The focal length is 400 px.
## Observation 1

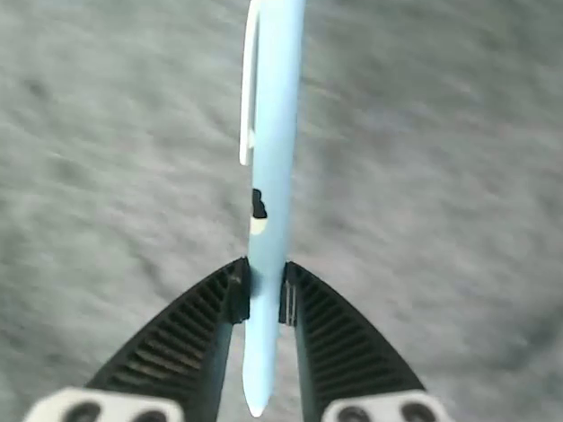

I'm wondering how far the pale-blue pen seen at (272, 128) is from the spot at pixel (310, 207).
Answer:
~6.4 centimetres
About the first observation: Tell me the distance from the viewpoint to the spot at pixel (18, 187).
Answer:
~17.3 centimetres
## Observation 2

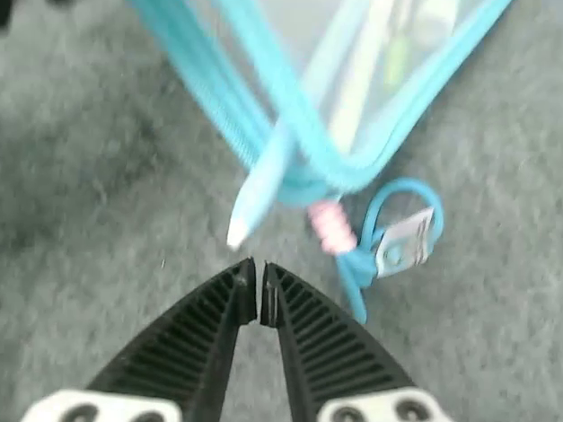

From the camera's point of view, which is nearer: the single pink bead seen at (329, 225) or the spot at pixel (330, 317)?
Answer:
The spot at pixel (330, 317)
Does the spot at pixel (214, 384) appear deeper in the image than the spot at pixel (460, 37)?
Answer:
No
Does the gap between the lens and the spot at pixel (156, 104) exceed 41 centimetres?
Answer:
No
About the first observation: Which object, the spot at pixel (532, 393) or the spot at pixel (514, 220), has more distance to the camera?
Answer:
The spot at pixel (532, 393)
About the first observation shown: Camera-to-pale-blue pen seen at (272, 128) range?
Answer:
~11.3 centimetres
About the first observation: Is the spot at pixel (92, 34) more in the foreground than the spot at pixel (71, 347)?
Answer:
Yes
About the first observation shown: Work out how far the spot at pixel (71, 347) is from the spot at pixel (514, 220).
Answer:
~22.2 centimetres
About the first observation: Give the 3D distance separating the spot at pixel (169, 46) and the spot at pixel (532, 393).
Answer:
~24.1 centimetres
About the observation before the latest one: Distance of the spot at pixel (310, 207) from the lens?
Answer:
~17.1 centimetres
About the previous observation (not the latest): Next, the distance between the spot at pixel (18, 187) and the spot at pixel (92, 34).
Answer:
~7.3 centimetres
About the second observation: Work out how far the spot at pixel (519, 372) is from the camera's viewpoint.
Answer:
~23.3 centimetres
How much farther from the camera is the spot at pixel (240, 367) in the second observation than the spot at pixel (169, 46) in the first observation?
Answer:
6.5 centimetres
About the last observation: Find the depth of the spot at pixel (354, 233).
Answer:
~22.4 centimetres
